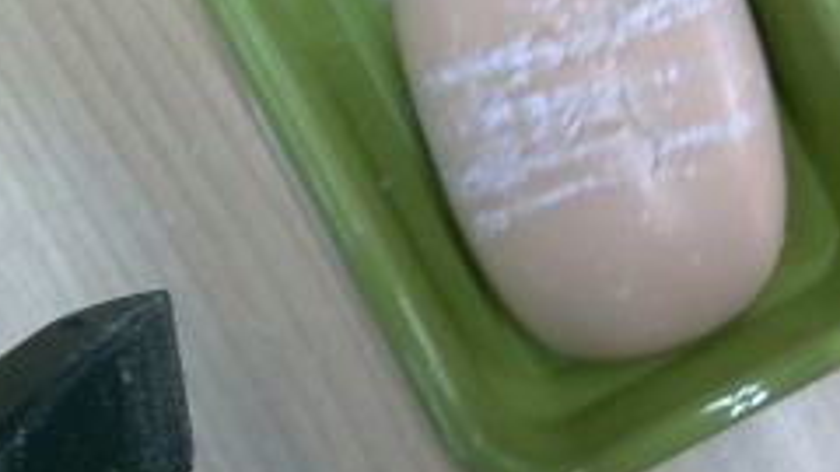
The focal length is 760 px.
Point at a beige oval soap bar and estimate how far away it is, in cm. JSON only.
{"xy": [582, 57], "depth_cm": 11.4}
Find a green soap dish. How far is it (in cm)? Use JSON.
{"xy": [558, 424], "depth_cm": 13.7}
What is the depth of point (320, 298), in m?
0.15
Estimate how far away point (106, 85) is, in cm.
14.8
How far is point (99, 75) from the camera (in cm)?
14.8
